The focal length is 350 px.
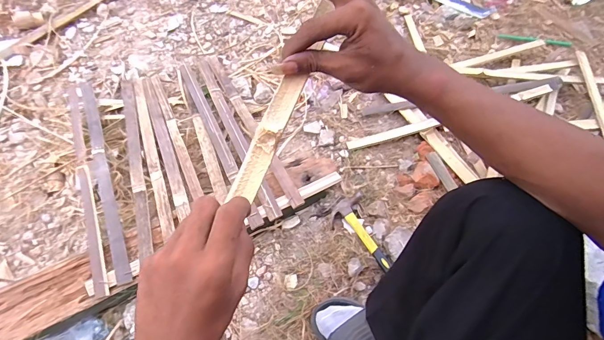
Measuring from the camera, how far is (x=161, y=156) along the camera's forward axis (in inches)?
31.24

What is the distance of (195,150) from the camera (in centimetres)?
85.6

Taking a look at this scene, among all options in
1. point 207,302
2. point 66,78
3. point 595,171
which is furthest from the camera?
point 66,78

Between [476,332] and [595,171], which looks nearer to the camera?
[595,171]

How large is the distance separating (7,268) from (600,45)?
1693 mm

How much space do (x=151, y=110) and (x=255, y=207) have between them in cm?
38.3

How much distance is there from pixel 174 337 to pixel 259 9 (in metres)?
1.077

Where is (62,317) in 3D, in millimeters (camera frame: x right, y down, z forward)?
(-419, 258, 611)

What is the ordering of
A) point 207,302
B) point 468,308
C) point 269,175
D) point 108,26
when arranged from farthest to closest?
point 108,26 > point 269,175 > point 468,308 > point 207,302

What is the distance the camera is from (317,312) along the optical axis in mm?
673

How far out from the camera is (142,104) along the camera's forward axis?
0.874 metres

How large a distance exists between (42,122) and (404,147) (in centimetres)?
91.1

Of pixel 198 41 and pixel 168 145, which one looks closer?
pixel 168 145

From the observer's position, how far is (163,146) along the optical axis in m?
0.811

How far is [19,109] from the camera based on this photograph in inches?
35.31

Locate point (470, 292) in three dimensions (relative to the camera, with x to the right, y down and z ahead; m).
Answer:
(0.164, 0.119, 0.338)

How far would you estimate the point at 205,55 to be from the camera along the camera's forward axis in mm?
1011

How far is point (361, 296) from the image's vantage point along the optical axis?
707 millimetres

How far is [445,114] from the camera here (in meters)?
0.315

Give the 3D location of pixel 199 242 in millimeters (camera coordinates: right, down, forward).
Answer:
(-72, 51, 246)

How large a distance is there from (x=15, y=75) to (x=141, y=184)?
55.6 cm

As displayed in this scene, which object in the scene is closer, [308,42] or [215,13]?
[308,42]
